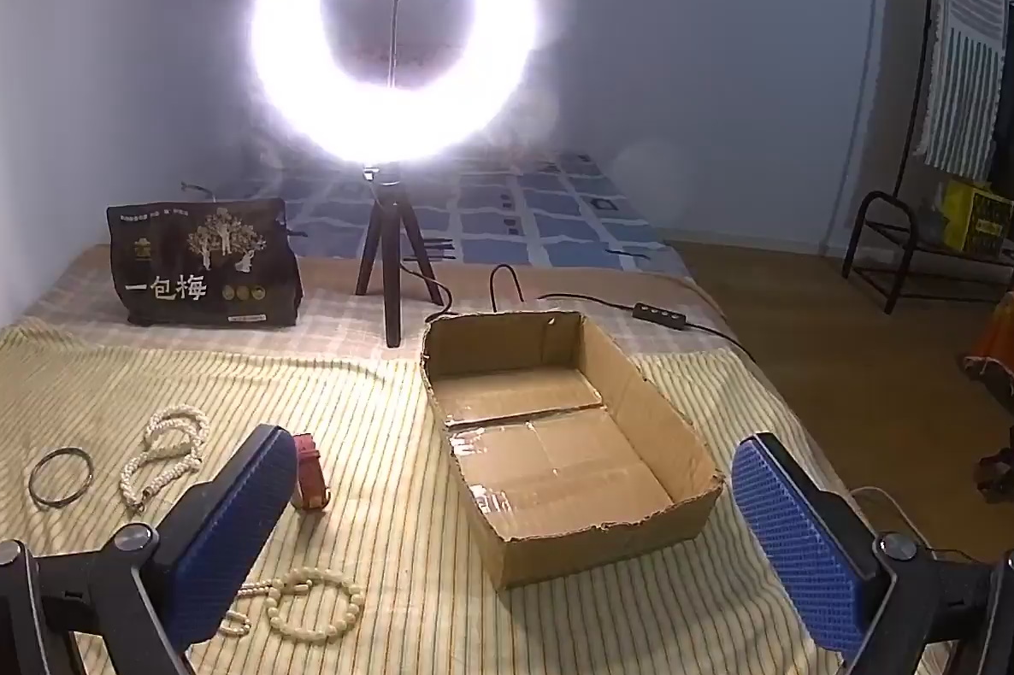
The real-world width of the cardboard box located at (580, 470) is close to 181 millimeters.
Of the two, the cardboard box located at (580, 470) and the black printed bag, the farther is the black printed bag.
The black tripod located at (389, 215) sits 572 millimeters from the camera.
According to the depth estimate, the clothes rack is 1538 millimeters from the camera.
